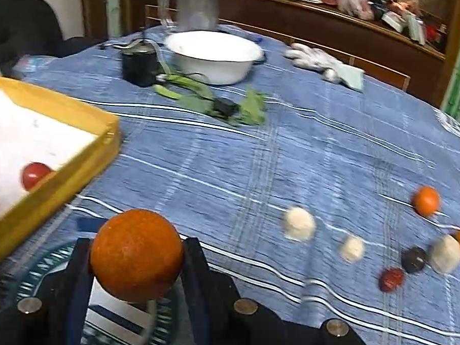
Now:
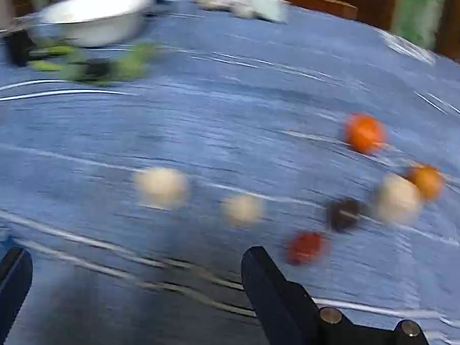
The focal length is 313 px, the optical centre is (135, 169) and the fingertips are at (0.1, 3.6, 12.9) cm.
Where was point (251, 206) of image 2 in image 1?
[355, 246]
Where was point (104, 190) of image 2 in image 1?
[249, 219]
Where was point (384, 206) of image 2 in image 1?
[438, 257]
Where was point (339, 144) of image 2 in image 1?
[406, 206]
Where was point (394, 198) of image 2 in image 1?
[447, 252]
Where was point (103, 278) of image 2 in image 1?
[259, 290]
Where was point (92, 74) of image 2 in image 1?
[218, 112]
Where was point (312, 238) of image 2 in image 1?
[396, 272]
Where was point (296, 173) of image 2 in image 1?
[381, 225]
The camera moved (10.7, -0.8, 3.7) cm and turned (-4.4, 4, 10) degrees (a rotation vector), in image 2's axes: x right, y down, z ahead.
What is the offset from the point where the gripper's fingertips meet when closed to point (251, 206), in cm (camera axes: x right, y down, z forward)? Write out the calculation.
Same point in image 1: (355, 246)
Lens distortion: too large to triangulate
Depth: about 18.7 cm
Right of the camera: about 7.4 cm
Down from the camera: about 2.3 cm
Offset = (right, down, depth) - fingertips = (7.4, 2.3, 18.7) - (0.1, 3.6, 12.9) = (7.3, -1.3, 5.8) cm
Is that point where the fingertips would close? no
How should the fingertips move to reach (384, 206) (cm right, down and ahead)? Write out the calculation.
Same point in image 1: (438, 257)
Lens distortion: too large to triangulate
Depth: about 16.0 cm
Right of the camera: about 16.8 cm
Down from the camera: about 2.5 cm
Offset = (right, down, depth) - fingertips = (16.8, 2.5, 16.0) - (0.1, 3.6, 12.9) = (16.7, -1.1, 3.1) cm
Is that point where the fingertips would close? no
